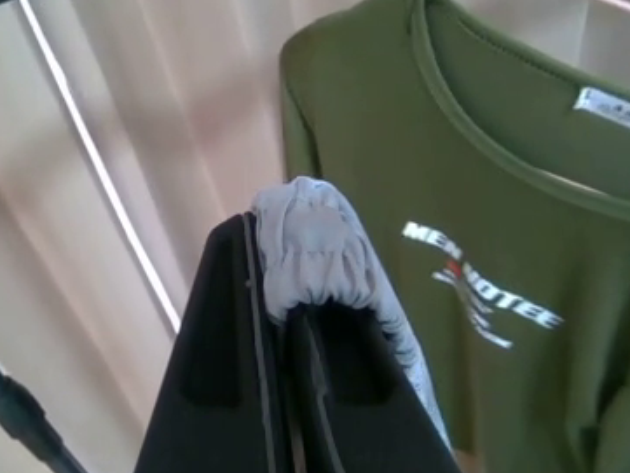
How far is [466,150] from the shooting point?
0.40 m

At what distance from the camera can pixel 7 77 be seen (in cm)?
46.5

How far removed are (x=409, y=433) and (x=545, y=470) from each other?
0.56 meters

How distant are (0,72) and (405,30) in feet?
1.11

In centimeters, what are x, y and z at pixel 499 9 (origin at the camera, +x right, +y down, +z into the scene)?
(19.7, -24.6, 66.8)

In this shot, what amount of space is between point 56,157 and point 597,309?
45.8 centimetres

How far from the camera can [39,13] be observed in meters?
0.43

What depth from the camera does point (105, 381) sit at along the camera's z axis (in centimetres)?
76.5

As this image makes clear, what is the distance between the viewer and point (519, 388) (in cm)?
50.4

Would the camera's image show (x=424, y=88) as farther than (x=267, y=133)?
No

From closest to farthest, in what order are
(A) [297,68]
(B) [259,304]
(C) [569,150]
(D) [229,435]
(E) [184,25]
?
(D) [229,435] → (B) [259,304] → (C) [569,150] → (A) [297,68] → (E) [184,25]

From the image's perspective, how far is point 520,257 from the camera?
0.41 meters

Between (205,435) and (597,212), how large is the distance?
32.8 centimetres

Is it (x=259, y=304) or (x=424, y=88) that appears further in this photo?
(x=424, y=88)

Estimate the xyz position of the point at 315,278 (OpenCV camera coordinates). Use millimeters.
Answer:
(0, 7, 98)

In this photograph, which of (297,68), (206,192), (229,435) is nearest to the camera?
(229,435)

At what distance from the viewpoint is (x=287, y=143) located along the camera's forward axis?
47.7cm

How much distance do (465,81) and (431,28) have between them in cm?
3.8

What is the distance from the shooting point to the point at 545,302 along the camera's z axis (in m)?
0.42

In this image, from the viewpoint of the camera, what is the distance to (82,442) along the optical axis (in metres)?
0.77

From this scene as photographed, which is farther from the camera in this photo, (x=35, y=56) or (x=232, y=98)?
(x=232, y=98)

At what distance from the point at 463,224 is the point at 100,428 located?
2.036ft

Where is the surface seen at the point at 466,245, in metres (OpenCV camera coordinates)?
(0.110, 0.007, 0.448)
